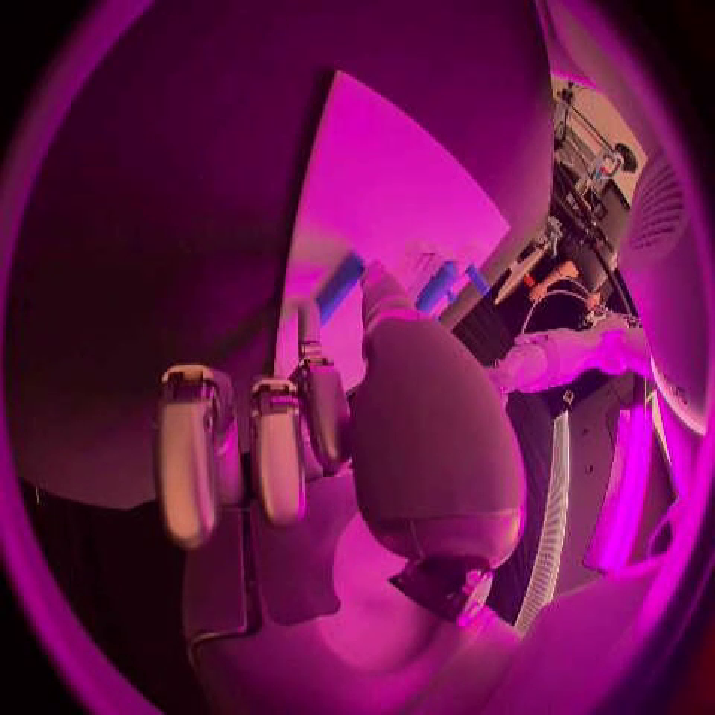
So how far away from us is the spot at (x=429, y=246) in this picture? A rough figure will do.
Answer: 18 centimetres
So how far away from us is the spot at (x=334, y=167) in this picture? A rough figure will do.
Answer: 8 centimetres
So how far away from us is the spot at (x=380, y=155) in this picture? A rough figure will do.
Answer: 9 centimetres
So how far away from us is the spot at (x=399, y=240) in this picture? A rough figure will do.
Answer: 15 centimetres
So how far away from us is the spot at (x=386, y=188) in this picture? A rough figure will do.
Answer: 11 centimetres
